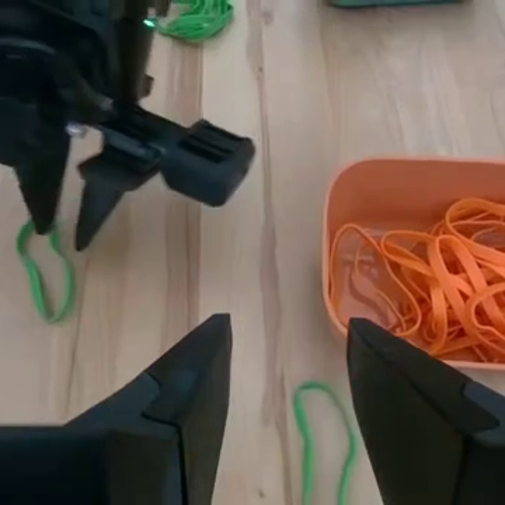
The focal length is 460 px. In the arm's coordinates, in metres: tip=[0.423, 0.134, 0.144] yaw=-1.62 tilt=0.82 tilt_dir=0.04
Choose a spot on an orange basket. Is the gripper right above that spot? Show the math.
Orange basket: pixel (390, 194)
Where the gripper would land: (297, 411)
Error right in the image ≈ 0.058 m
Error up in the image ≈ 0.111 m
Image right, in the arm's axes = (cos(yaw), sin(yaw)) = (cos(-1.62), sin(-1.62)) = (-0.049, -0.999)
Image up, in the arm's axes = (-sin(yaw), cos(yaw)) = (0.999, -0.049)
Move = error right × image right + error up × image up = 0.058 × (-0.049, -0.999) + 0.111 × (0.999, -0.049) = (0.108, -0.063) m
Goal = tip + move = (0.423, 0.134) + (0.108, -0.063) = (0.531, 0.071) m
Length of the move = √(0.108² + (-0.063)²) = 0.125 m
Lined up (within 0.02 m)? 0.125 ≥ 0.02, so no
